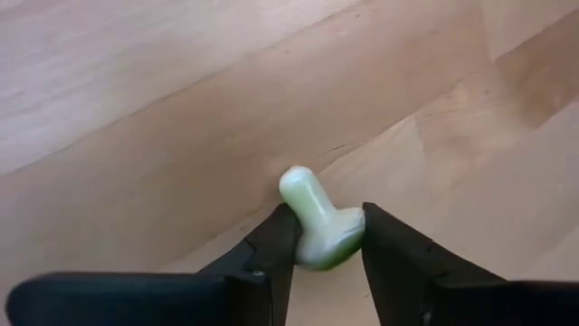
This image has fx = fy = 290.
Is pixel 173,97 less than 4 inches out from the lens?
Yes
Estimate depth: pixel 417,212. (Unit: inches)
4.8 inches
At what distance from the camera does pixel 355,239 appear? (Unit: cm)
8.8 centimetres
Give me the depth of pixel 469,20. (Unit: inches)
4.3 inches
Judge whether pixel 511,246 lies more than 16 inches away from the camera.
No
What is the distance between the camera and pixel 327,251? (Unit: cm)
8.7 centimetres
